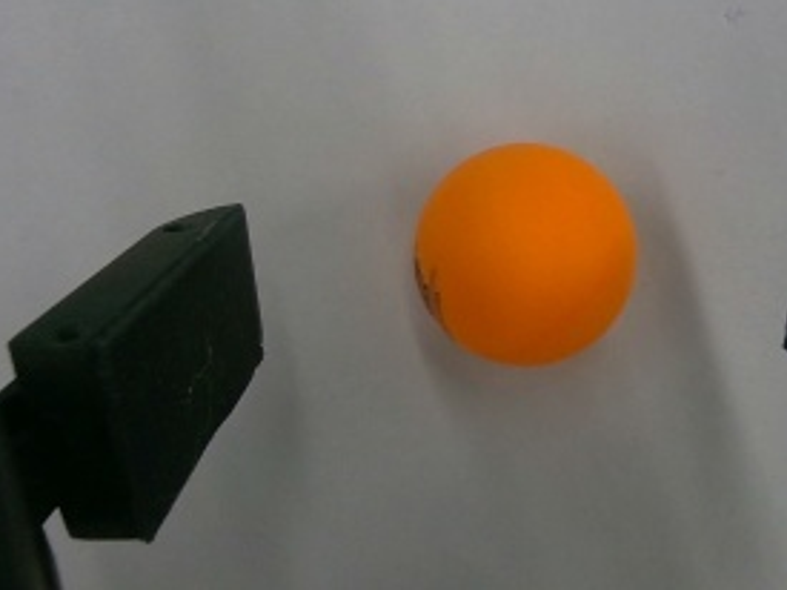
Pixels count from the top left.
Operator: Can you estimate how wide the small orange ball seen at (525, 253) actually is? Roughly is fine.
Robot: About 4 cm across.
